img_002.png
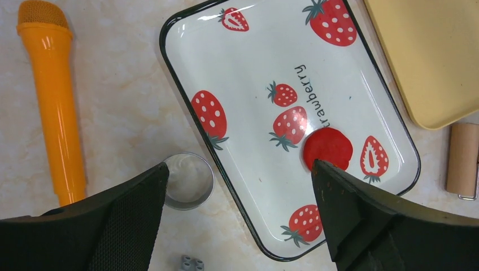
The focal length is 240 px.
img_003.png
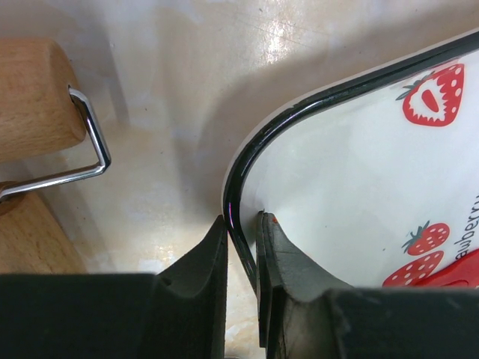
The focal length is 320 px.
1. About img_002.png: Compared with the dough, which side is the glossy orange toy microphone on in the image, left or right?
Left.
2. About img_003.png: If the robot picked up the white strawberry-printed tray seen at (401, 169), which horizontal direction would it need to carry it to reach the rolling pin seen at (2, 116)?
Left.
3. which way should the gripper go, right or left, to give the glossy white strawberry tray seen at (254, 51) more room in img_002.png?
Left.
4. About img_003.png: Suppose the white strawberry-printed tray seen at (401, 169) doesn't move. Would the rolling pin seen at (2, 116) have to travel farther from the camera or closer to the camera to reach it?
Farther.
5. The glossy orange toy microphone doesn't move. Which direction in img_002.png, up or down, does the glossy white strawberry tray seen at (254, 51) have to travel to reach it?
Down.
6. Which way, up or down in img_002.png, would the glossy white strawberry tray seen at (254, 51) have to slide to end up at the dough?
Down.
